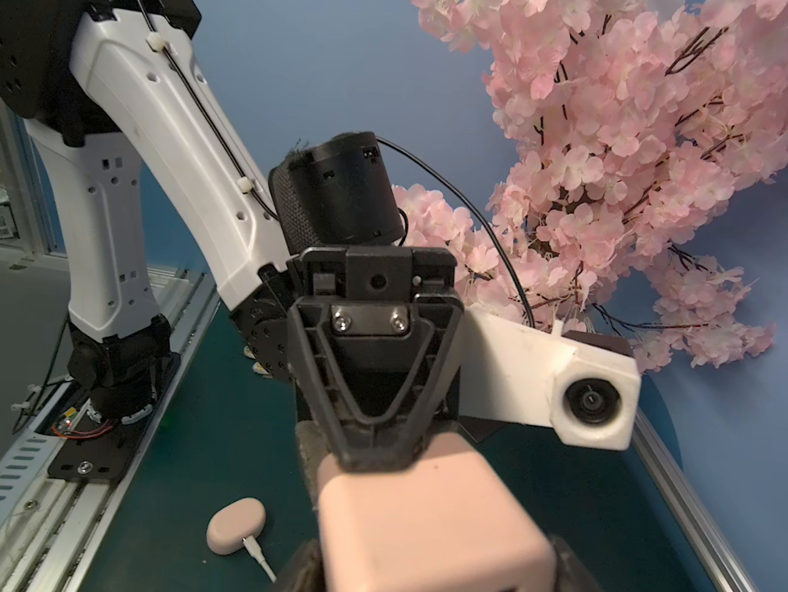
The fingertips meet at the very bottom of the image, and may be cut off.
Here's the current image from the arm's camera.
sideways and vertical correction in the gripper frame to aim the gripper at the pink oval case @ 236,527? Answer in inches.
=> Left 8.2 inches, then down 11.4 inches.
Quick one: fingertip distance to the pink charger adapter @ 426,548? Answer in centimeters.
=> 1.9 centimeters.
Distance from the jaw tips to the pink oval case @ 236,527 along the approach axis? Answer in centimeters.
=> 25.0 centimeters.
